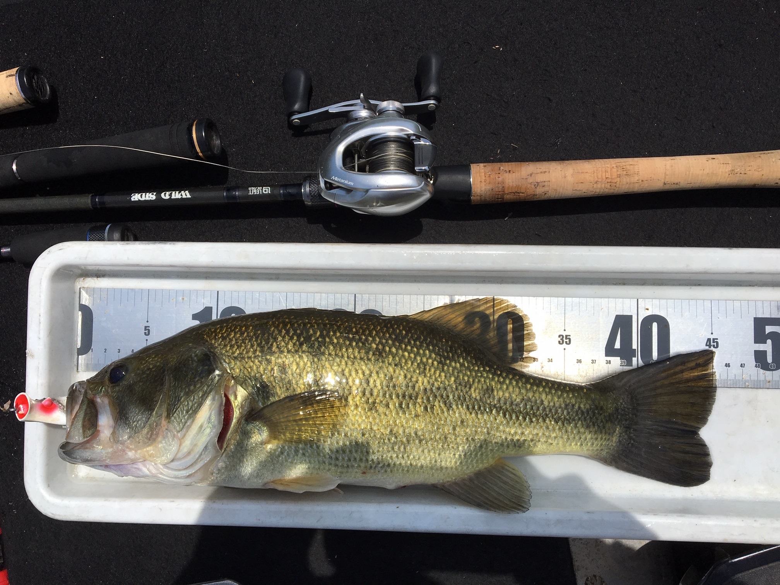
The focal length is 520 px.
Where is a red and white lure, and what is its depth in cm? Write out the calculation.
Location: (40, 409)
Edges: (13, 406), (64, 413)
Size in the image = sqrt((64 - 13)^2 + (413 - 406)^2) = 51 px
Actual size ≈ 3.5 cm
Depth = focal length * actual size / size in the image = 520 * 3.5 / 51 = 35.7 cm
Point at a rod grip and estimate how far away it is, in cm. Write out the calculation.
Location: (52, 237)
Edges: (10, 248), (129, 229)
Size in the image = sqrt((129 - 10)^2 + (248 - 229)^2) = 121 px
Actual size ≈ 9.7 cm
Depth = focal length * actual size / size in the image = 520 * 9.7 / 121 = 41.7 cm
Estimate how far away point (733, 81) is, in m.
0.460
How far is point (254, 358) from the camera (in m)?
0.310
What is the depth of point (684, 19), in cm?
46.6
